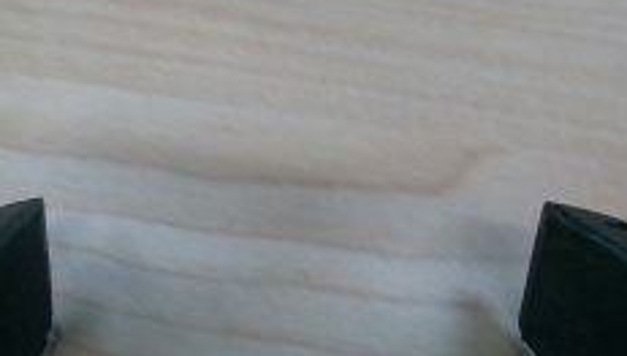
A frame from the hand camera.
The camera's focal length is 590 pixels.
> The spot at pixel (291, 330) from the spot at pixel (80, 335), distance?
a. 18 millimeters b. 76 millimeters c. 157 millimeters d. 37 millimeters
d
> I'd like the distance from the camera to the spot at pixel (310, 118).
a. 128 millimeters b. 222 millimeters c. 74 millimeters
a
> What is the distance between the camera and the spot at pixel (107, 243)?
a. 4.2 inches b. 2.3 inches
a
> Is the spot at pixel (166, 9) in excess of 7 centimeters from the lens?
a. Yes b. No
a
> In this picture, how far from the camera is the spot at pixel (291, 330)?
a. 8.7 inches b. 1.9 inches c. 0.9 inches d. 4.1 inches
d
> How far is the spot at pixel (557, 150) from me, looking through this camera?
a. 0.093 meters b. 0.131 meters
b
